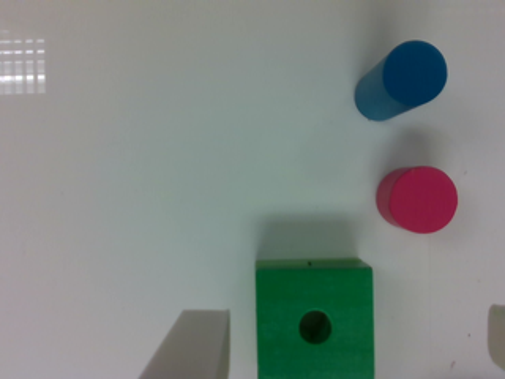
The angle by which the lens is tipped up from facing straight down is 3°.
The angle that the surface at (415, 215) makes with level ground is 2°.
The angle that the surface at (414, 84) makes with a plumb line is 89°.
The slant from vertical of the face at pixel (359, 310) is 87°.
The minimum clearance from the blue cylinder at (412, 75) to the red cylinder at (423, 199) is 2.7cm.
